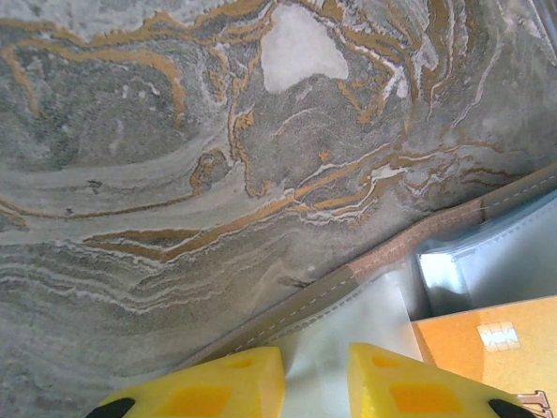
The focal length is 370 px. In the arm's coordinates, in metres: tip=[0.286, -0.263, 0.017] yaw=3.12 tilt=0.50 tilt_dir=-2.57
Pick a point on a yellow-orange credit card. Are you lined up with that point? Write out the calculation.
Yellow-orange credit card: pixel (534, 349)
Spot straight below the gripper: (304, 357)
Offset right in the picture ≈ 0.056 m
Offset up in the picture ≈ 0.001 m
Picture right, in the arm's axes = (cos(yaw), sin(yaw)) = (cos(3.12), sin(3.12)) = (-1.000, 0.022)
Picture up, in the arm's axes = (-sin(yaw), cos(yaw)) = (-0.022, -1.000)
Move = offset right · picture right + offset up · picture up = 0.056 · (-1.000, 0.022) + 0.001 · (-0.022, -1.000) = (-0.056, 0.000) m
Goal = tip + move = (0.286, -0.263) + (-0.056, 0.000) = (0.230, -0.263) m
Distance to move = √((-0.056)² + 0.000²) = 0.056 m
Lined up (within 0.02 m)? 0.056 ≥ 0.02, so no
